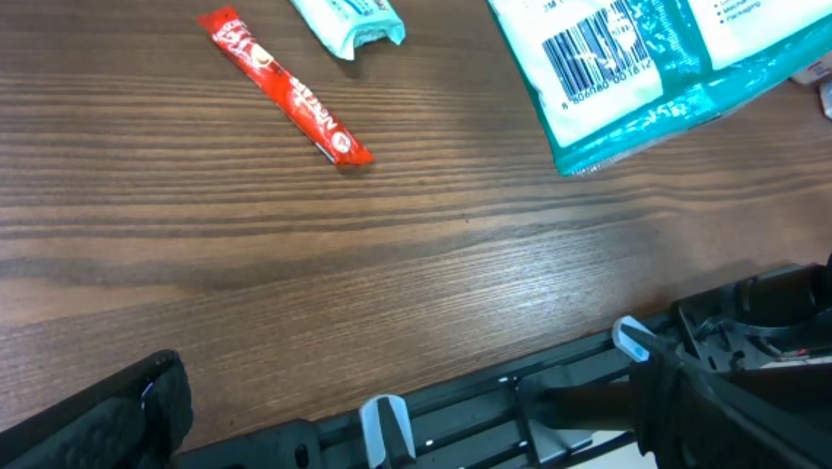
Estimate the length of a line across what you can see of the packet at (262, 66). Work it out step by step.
True span ~ 14.8 cm
Edge pixels: (212, 13), (355, 164)
Span in the image = sqrt((355 - 212)**2 + (164 - 13)**2) = 208 px
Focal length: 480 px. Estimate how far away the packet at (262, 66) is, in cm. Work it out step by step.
Distance = focal length * true span / span in the image = 480 * 14.8 / 208 = 34.2 cm
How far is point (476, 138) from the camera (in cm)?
40.3
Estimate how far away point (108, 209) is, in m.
0.271
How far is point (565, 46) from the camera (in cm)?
20.0
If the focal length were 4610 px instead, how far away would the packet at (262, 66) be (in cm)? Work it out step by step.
Distance = focal length * true span / span in the image = 4610 * 14.8 / 208 = 328.0 cm
